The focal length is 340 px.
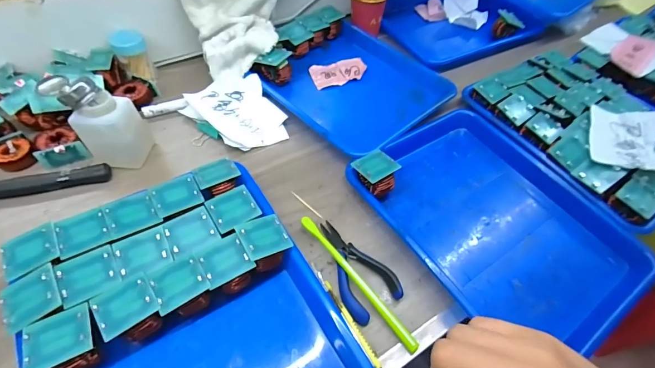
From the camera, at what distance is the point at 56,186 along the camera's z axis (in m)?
0.451

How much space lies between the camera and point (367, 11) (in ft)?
2.190

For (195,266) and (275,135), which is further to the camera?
(275,135)

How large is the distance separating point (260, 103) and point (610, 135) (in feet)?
1.757

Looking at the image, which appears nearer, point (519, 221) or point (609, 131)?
point (519, 221)

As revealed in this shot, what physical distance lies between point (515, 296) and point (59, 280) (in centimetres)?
46.1

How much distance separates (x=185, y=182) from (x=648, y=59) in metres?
0.876

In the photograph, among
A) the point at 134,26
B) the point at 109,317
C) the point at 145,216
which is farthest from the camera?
the point at 134,26

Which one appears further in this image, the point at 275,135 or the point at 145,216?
the point at 275,135

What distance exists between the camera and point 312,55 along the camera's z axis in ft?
2.144

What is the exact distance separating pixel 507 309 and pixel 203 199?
1.183 feet

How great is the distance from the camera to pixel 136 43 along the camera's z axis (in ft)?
1.803

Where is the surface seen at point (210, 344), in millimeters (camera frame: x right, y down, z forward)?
(-114, 159, 342)

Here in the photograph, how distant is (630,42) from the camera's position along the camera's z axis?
653 millimetres

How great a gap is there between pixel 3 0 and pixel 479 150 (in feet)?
2.217

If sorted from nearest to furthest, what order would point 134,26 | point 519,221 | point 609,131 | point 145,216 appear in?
point 145,216 < point 519,221 < point 609,131 < point 134,26

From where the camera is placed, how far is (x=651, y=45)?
63.6 cm

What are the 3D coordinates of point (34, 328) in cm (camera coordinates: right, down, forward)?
(-24.7, 12.4, 30.9)

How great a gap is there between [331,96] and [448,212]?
0.917ft

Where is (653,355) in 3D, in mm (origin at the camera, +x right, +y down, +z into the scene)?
(1175, 619, 1108)

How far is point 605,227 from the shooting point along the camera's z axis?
1.344ft

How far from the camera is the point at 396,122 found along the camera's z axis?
535mm

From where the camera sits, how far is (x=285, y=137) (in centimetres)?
52.1
